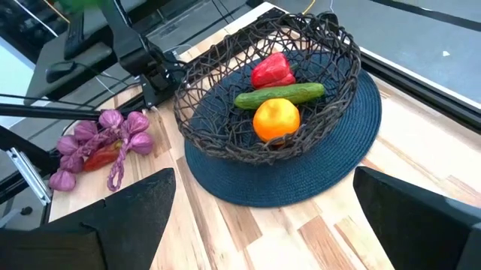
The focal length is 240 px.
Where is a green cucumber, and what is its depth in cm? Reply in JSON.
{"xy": [279, 94], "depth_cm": 43.5}
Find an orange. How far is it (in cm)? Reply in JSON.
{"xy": [276, 119], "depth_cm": 37.8}
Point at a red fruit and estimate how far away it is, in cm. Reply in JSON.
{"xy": [272, 69], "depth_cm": 45.3}
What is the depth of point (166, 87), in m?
0.63
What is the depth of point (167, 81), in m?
0.62
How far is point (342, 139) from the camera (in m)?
0.39
